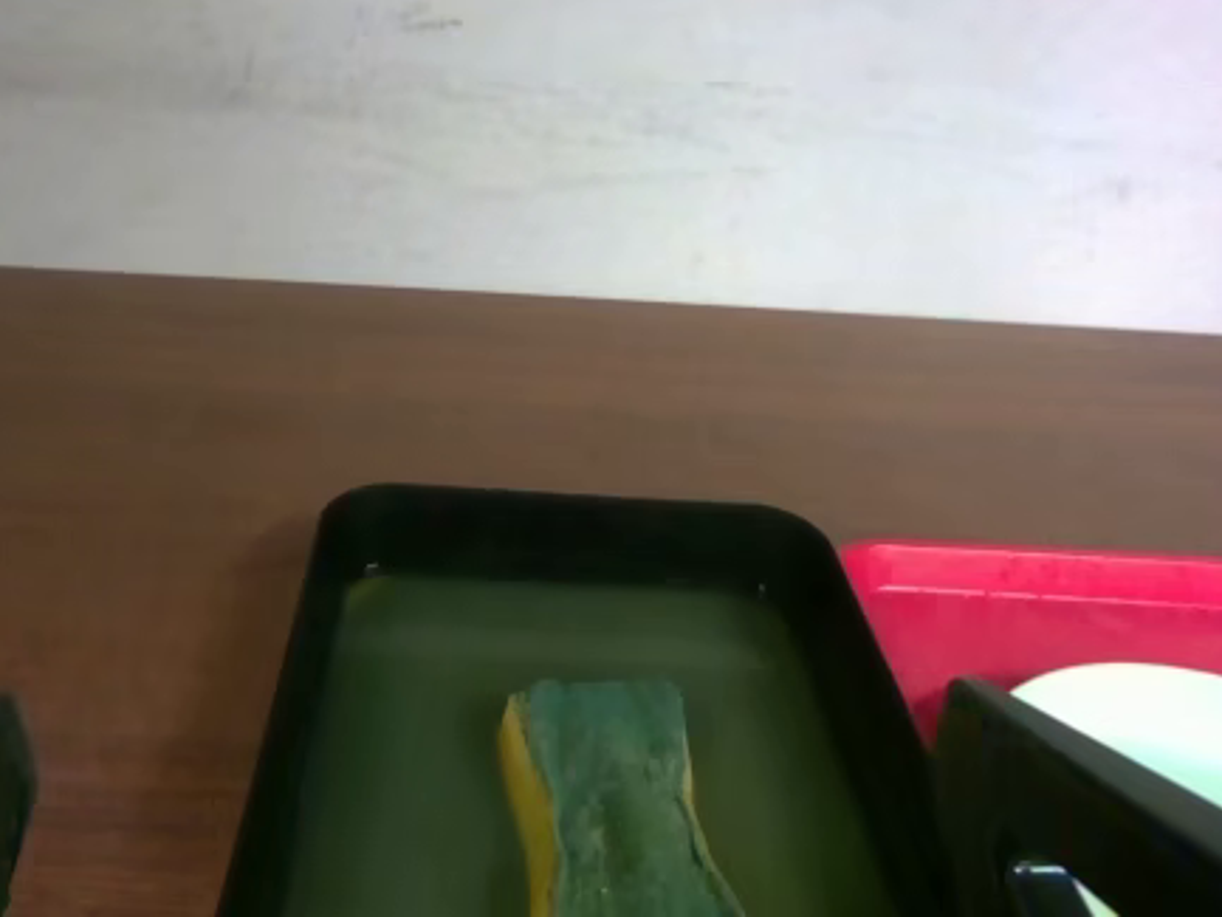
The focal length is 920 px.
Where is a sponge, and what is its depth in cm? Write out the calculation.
Pixel: (594, 760)
Edge pixels: (519, 823), (690, 788)
Apparent size = sqrt((690 - 519)^2 + (823 - 788)^2) = 175 px
Physical size ≈ 4.9 cm
Depth = focal length * physical size / apparent size = 920 * 4.9 / 175 = 25.8 cm
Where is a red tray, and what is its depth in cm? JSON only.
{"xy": [997, 616], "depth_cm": 36.6}
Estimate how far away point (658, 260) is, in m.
0.609
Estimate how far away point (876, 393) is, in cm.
53.2
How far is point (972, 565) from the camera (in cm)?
37.6
